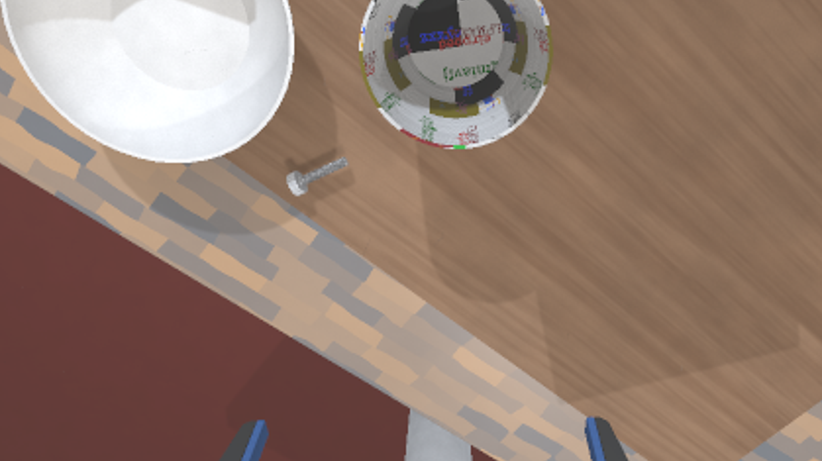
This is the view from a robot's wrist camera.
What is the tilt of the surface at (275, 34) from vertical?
47 deg.
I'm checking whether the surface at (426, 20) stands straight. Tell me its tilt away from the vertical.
90 deg.
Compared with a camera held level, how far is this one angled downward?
64 deg.
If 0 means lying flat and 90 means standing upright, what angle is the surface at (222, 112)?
38 deg.
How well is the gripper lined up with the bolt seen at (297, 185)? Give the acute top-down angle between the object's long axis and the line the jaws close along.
24 deg.
